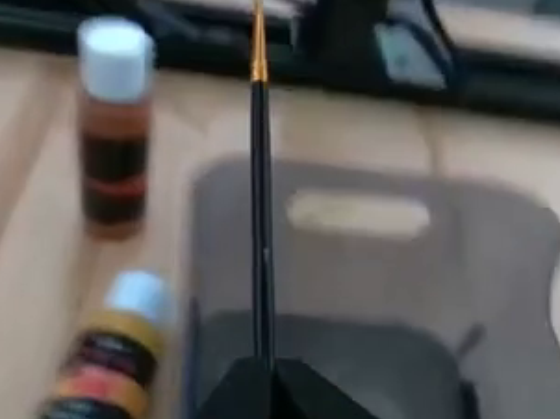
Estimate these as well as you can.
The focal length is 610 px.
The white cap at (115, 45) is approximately 1.1 in in width.
